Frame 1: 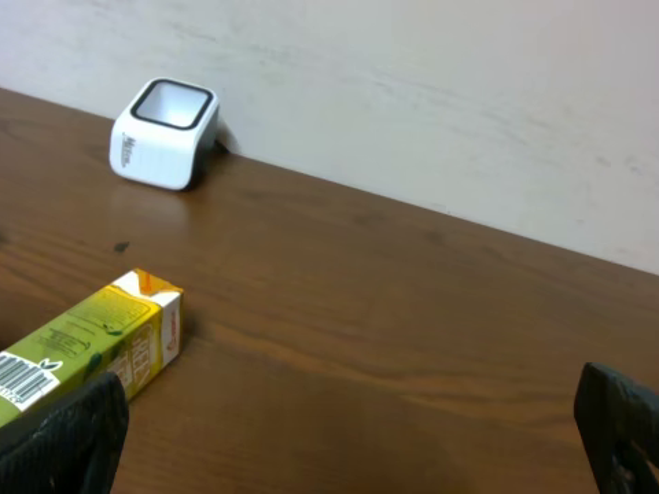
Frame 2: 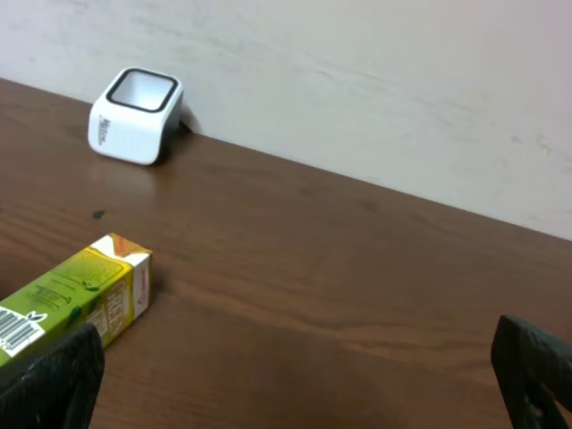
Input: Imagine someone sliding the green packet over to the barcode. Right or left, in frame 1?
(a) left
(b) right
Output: (a) left
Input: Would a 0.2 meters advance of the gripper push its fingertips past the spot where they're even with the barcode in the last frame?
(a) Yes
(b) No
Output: (a) Yes
